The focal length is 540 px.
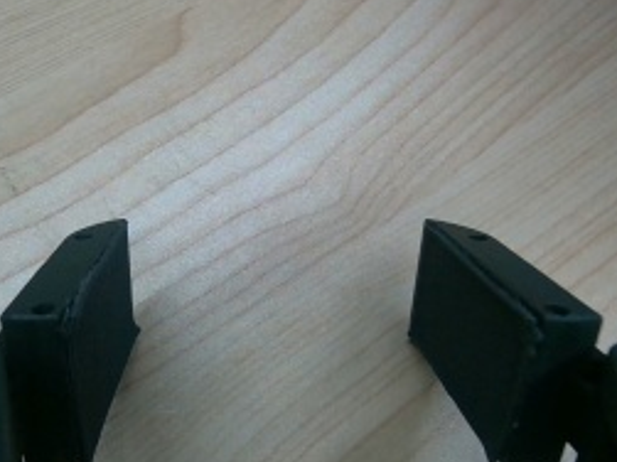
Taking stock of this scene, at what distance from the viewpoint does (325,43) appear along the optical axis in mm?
153

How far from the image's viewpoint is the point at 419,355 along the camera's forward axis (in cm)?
11.0

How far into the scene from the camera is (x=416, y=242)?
0.12 metres

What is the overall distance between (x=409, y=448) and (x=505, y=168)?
0.238 ft

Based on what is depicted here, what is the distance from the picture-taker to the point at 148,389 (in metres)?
0.10

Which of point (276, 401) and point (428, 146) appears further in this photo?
point (428, 146)

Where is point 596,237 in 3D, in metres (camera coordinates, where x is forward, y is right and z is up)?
(0.131, 0.065, -0.002)

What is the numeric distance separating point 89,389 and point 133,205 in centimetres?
5.9

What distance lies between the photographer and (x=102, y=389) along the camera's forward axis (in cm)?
7.4

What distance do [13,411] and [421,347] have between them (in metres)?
0.07

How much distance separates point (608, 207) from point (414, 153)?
46mm

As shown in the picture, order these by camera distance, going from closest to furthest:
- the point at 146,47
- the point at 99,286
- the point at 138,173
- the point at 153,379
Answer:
the point at 99,286 < the point at 153,379 < the point at 138,173 < the point at 146,47

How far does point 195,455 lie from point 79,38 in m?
0.12

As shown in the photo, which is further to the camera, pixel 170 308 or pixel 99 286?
pixel 170 308

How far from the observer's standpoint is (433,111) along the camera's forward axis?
14.5cm

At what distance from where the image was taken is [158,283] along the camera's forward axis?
4.32 inches

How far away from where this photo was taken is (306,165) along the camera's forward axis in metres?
0.13

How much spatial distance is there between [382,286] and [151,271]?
5.0cm

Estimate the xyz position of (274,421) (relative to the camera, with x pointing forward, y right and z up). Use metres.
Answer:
(0.099, -0.007, -0.036)

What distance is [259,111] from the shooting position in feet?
0.45

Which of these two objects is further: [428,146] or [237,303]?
[428,146]

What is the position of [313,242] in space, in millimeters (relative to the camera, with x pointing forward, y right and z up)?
(120, 1, -3)

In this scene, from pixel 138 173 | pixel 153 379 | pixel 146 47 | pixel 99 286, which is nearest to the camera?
pixel 99 286
